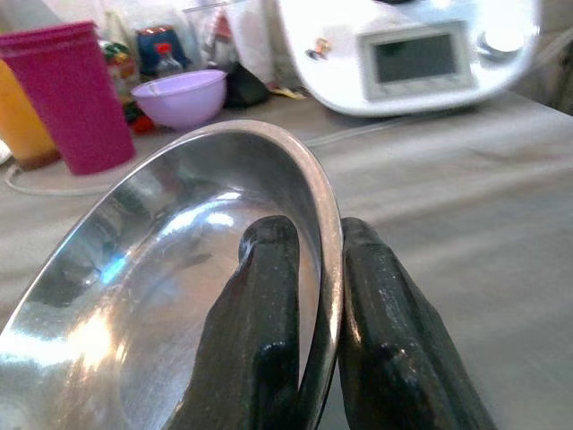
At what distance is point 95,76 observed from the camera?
0.388m

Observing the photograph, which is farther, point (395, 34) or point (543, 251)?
point (395, 34)

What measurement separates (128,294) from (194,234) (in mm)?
42

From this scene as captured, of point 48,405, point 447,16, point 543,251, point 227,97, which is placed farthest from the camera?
point 227,97

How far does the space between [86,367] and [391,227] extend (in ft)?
0.579

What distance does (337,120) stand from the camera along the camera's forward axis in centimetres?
40.0

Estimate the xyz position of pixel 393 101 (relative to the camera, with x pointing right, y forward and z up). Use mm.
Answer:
(113, 386, 116)

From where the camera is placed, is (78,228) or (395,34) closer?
(78,228)

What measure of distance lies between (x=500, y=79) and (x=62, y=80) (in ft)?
1.473

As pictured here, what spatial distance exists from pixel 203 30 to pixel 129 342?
542mm

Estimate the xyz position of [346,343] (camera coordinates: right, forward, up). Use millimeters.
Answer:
(11, 66, -24)

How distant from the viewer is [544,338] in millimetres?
148

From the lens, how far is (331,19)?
0.392 meters

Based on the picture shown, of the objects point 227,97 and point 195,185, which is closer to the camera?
point 195,185

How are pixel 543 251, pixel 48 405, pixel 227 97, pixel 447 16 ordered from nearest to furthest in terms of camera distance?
pixel 48 405
pixel 543 251
pixel 447 16
pixel 227 97

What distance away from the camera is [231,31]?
560 mm

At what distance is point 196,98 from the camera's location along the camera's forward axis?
1.588 feet

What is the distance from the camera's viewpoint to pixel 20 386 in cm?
14.5

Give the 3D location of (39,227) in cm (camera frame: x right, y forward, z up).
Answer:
(-22.0, 32.0, -1.6)

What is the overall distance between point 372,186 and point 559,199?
0.116m

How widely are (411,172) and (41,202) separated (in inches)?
14.16

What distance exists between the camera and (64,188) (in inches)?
15.37

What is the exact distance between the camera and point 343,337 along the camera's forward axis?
0.222 ft
